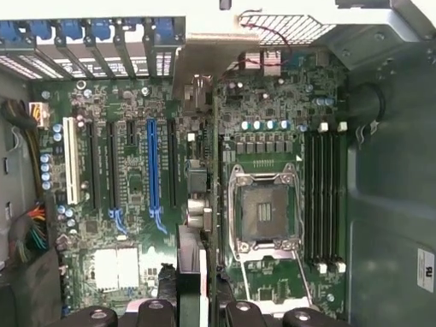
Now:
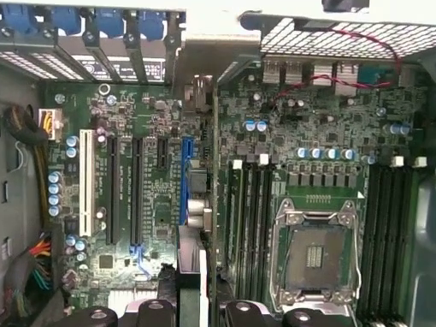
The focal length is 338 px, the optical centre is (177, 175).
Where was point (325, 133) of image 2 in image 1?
[264, 108]
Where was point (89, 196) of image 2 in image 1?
[74, 171]
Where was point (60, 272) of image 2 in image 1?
[54, 236]
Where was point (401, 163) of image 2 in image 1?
[326, 128]
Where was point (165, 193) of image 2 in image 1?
[136, 166]
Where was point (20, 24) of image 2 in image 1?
[9, 34]
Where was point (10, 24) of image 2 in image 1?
[2, 35]
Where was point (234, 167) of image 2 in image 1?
[189, 139]
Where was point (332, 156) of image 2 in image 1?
[270, 126]
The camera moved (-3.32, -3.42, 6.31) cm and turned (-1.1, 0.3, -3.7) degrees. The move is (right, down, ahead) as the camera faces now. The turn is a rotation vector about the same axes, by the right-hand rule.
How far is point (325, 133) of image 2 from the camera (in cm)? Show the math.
In image 1: (264, 108)
Lens distortion: small
Without the rotation = (264, 108) rotated by (1.1, -0.3, 3.7) degrees = (267, 107)
Shift in x = 267 - 325 = -58 px
Pixels from centre = 267 - 177 = 90 px
Depth = (focal length * move right - pixels from centre * move ahead) / shift = (338 * (-3.32) - 90 * 6.31) / (-58) = (-1122.16 - 567.9) / (-58) = -1690.06 / (-58) = 29.1 cm
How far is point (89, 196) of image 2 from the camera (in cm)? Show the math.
In image 1: (74, 171)
Lens distortion: small
Without the rotation = (74, 171) rotated by (1.1, -0.3, 3.7) degrees = (73, 158)
Shift in y = 158 - 196 = -38 px
Pixels from centre = 158 - 175 = -17 px
Depth = (focal length * move down - pixels from centre * move ahead) / shift = (338 * (-3.42) - (-17) * 6.31) / (-38) = (-1155.96 - (-107.27)) / (-38) = -1048.69 / (-38) = 27.6 cm
